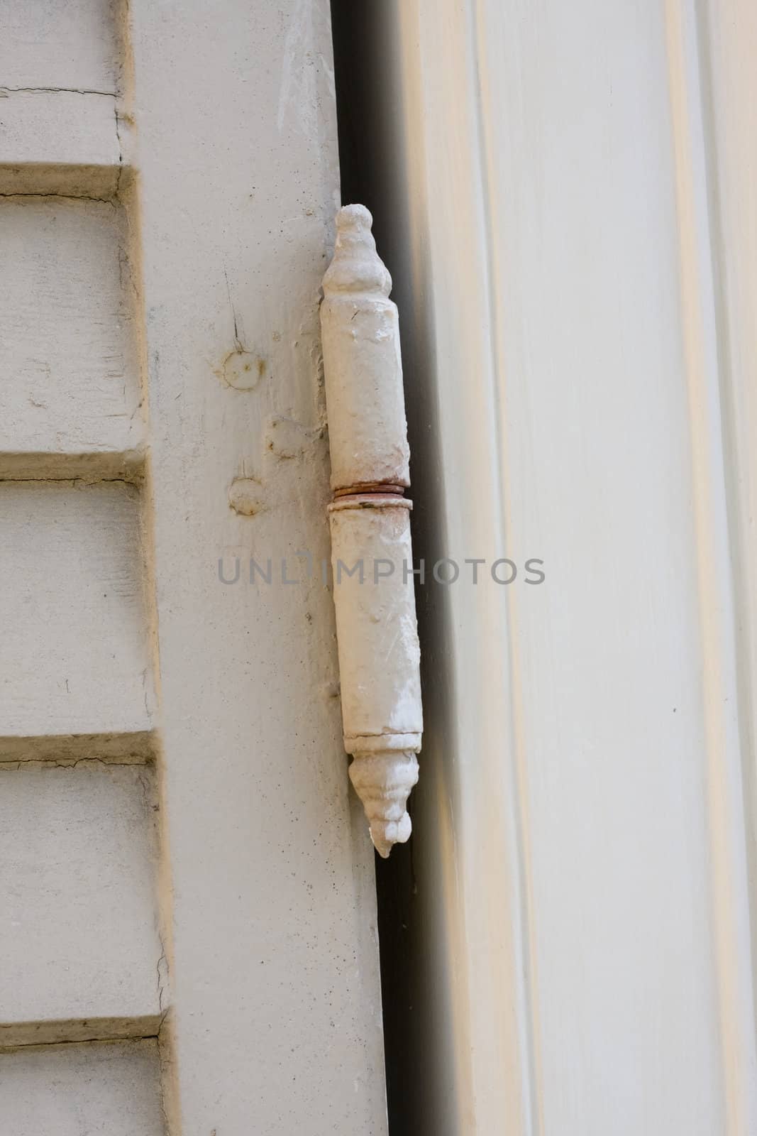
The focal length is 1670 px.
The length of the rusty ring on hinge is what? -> about 0.6 inches
